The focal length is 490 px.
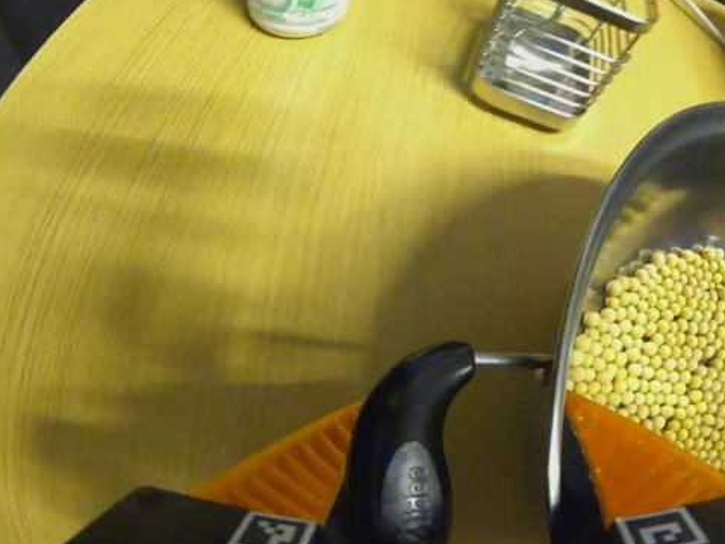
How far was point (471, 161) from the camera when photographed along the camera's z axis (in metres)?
0.244

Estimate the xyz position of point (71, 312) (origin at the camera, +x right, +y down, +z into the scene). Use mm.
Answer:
(-127, 26, 184)

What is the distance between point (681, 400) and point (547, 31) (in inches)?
8.78

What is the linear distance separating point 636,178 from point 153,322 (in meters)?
0.194

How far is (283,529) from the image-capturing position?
0.256 feet

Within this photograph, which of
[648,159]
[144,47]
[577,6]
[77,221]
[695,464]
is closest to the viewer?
[695,464]

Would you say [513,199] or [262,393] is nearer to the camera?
[262,393]

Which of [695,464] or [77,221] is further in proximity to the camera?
[77,221]

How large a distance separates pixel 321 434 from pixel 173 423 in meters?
0.087

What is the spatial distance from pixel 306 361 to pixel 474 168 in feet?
0.456

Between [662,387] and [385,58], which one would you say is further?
[385,58]

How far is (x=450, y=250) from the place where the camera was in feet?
0.732

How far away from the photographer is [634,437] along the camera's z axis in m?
0.106

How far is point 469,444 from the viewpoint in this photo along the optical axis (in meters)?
0.186

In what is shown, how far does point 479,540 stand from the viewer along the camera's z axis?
6.74 inches

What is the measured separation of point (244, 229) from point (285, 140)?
5.7cm

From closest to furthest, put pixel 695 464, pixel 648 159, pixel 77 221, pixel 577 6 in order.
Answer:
pixel 695 464, pixel 648 159, pixel 577 6, pixel 77 221

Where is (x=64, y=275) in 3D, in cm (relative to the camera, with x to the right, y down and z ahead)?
(-13.5, 0.9, 18.9)

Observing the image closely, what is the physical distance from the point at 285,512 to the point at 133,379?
120mm

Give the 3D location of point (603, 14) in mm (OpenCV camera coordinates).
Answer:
(104, -129, 167)

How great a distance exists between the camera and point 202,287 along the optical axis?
200 mm

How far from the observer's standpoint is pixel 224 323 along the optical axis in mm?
196

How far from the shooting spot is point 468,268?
0.220 m
